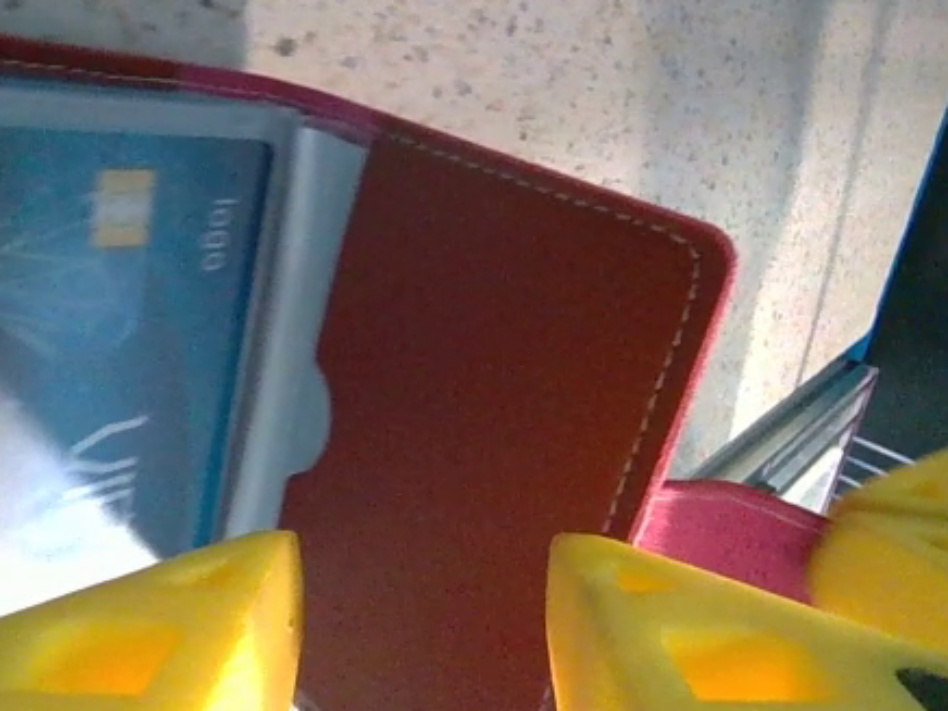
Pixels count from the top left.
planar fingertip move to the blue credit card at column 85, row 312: 0.047 m left and 0.014 m up
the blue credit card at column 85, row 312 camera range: 0.117 m
